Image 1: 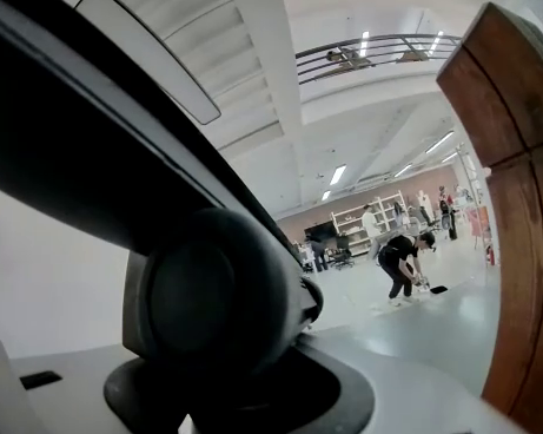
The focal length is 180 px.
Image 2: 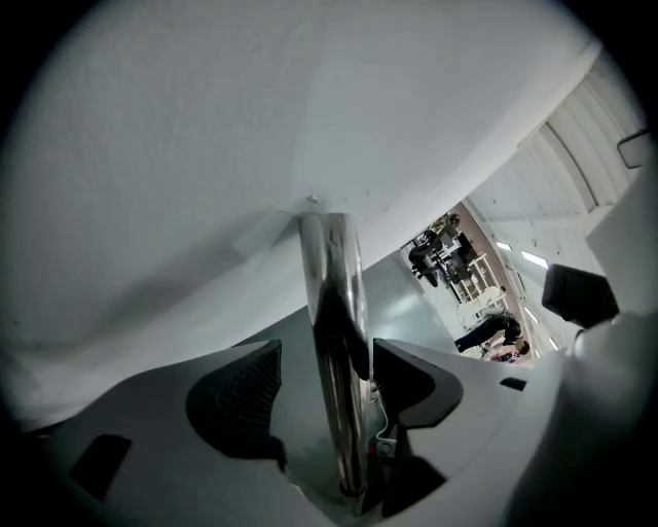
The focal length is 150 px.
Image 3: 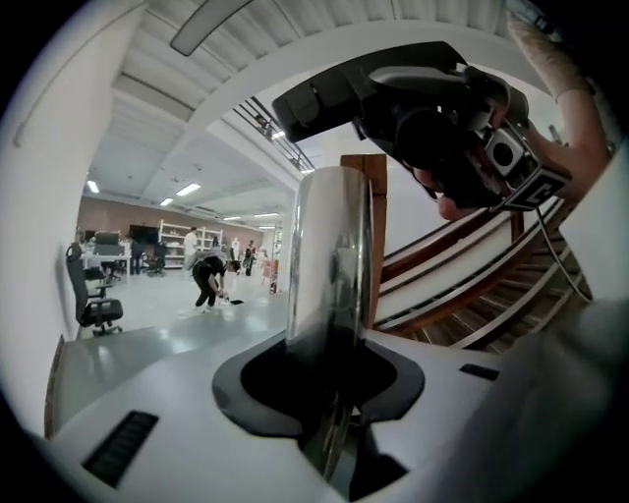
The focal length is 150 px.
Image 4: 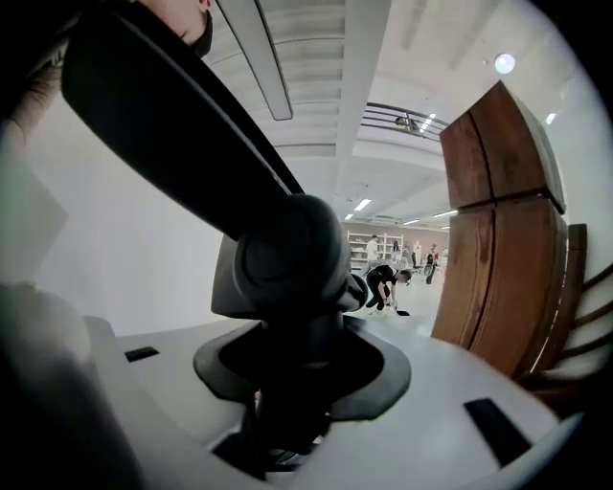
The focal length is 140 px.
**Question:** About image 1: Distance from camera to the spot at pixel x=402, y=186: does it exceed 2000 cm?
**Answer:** No.

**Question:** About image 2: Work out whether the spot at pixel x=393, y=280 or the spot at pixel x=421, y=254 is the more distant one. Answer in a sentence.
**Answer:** Depth comparison of the spot at pixel x=393, y=280 and the spot at pixel x=421, y=254: the farther is the spot at pixel x=421, y=254.

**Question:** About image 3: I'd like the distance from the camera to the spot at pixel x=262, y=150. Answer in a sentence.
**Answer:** The spot at pixel x=262, y=150 has a depth from the camera of 219 cm.

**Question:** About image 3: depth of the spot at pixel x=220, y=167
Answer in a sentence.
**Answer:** From the lens, the spot at pixel x=220, y=167 is about 257 cm away.

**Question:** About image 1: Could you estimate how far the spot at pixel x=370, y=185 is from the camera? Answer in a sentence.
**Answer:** Relative to the camera, the spot at pixel x=370, y=185 sits at a depth of 636 cm.

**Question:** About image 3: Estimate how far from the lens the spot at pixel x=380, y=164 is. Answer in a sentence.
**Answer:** The distance from the camera to the spot at pixel x=380, y=164 comes out to 40 cm.

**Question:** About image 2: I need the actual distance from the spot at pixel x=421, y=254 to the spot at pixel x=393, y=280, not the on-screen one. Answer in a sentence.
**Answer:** The estimated distance from the spot at pixel x=393, y=280 to the spot at pixel x=421, y=254 is 84 cm.

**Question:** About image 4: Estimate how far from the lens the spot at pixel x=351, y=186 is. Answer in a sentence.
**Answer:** The spot at pixel x=351, y=186 has a depth from the camera of 338 cm.

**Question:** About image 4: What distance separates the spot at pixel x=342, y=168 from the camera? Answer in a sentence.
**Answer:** The photo places the spot at pixel x=342, y=168 at a depth of 242 cm.

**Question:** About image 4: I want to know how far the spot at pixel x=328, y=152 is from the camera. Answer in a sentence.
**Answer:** The distance from the camera to the spot at pixel x=328, y=152 comes out to 201 cm.

